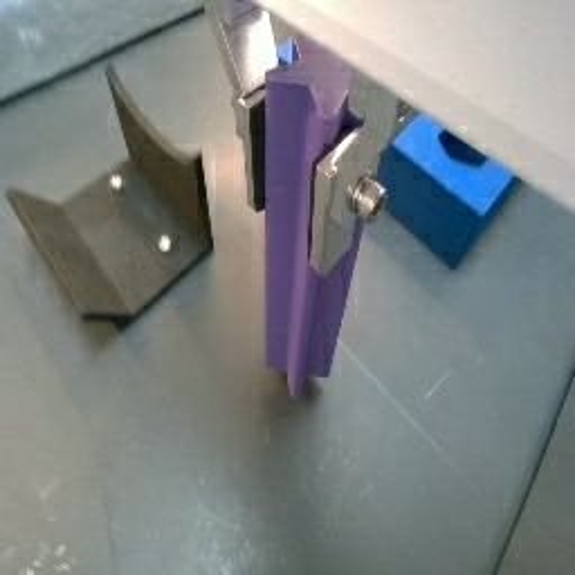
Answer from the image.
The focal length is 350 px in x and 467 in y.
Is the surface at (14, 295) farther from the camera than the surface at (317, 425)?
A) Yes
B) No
A)
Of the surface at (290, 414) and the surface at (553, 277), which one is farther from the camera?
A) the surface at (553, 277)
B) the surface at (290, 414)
A)
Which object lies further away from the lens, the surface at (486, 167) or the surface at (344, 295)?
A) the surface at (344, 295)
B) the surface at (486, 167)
B)
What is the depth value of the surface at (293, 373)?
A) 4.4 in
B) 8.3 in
B)
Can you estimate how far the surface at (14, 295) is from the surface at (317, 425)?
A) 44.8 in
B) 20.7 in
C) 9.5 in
C)
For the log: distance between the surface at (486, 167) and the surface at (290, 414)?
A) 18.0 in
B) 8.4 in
B)
